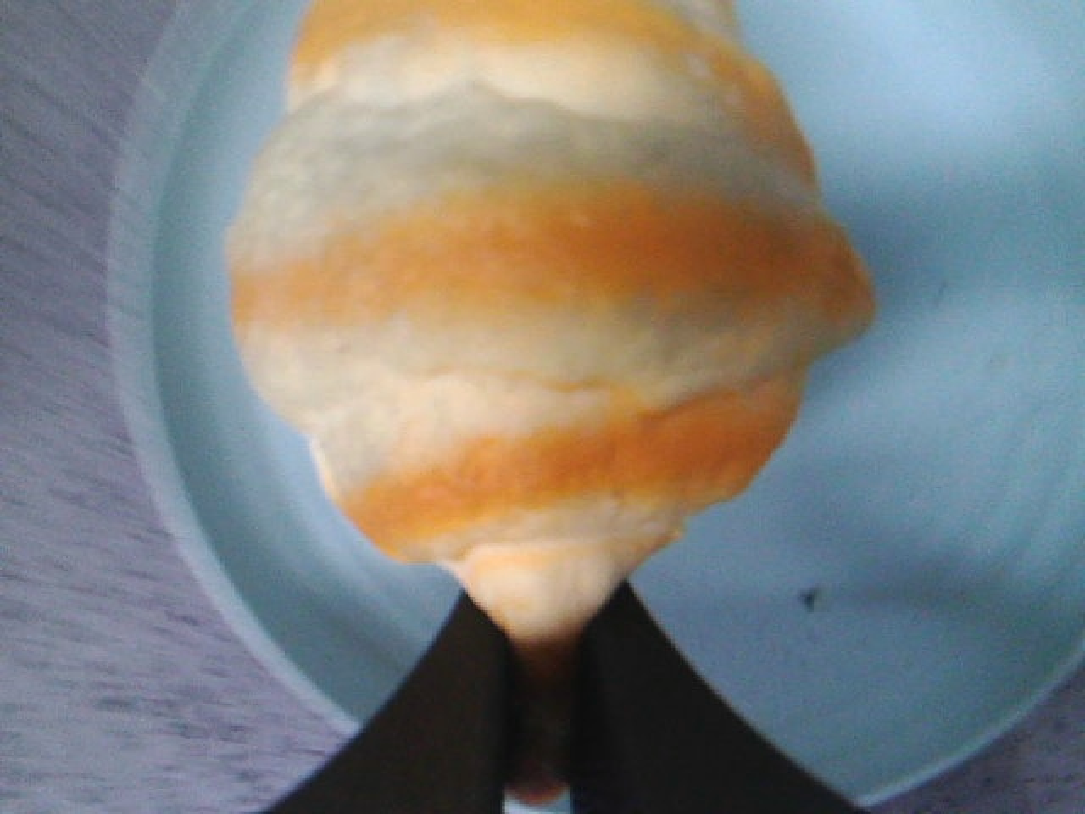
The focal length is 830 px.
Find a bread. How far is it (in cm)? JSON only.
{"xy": [545, 290], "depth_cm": 9.0}
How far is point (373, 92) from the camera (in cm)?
10.0
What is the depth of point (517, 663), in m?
0.090
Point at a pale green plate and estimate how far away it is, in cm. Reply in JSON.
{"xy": [950, 509], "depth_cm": 17.8}
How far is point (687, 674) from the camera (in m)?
0.082
